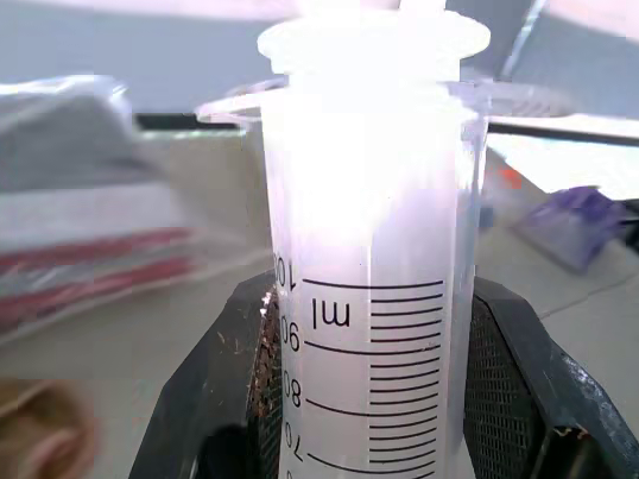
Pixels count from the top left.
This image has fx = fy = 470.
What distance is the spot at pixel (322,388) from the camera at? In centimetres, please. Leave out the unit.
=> 7.7
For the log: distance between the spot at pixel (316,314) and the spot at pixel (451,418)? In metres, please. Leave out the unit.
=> 0.030
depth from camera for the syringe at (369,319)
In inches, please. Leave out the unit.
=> 2.9
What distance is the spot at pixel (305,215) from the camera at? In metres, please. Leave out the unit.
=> 0.075
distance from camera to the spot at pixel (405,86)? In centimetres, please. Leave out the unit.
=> 6.9
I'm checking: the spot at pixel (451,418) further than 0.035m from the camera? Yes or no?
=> Yes.
